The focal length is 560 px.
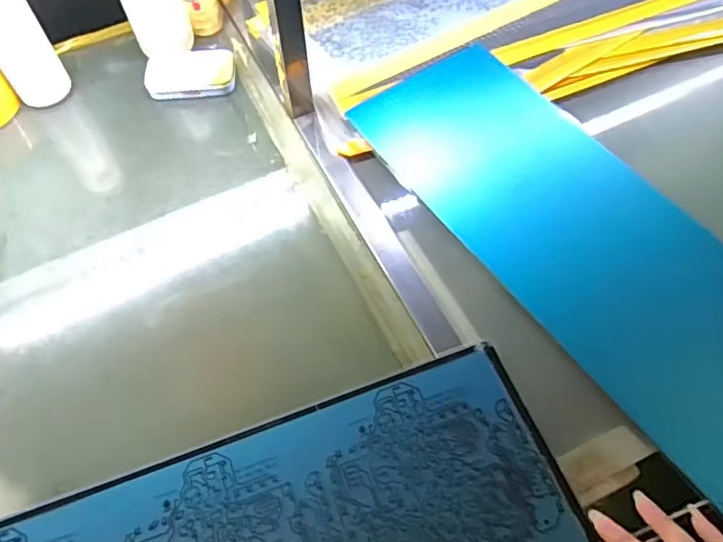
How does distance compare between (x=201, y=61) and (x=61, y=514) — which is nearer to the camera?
(x=61, y=514)

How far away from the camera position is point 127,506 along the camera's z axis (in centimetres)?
45.7

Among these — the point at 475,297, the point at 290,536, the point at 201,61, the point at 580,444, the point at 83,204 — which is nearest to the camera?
the point at 290,536

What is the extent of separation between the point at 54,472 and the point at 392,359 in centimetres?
31.6

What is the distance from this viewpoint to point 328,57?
0.725 m

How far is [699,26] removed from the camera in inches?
28.58

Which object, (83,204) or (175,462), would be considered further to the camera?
(83,204)

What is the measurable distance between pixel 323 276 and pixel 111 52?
47.0 cm

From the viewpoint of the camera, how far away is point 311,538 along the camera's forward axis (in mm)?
444

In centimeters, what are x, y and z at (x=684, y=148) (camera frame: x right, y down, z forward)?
(78.2, -29.7, 141.3)

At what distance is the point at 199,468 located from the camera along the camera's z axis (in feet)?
1.544

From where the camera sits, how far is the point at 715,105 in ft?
4.428

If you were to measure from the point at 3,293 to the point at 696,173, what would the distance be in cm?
146.8

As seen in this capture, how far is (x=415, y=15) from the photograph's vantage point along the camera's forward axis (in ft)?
2.494

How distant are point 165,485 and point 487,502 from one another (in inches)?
10.52

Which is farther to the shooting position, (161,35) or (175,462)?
(161,35)

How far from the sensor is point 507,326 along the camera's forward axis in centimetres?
53.8

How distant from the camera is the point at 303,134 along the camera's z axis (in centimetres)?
66.6

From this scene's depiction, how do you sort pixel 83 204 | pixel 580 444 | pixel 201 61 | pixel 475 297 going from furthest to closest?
pixel 201 61 → pixel 83 204 → pixel 475 297 → pixel 580 444

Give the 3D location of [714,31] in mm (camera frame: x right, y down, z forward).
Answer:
(437, -298, 724)

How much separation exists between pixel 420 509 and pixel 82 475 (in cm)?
29.3

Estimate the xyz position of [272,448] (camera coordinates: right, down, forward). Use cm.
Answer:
(-7.7, 15.3, 48.0)

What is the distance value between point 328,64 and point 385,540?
551 mm
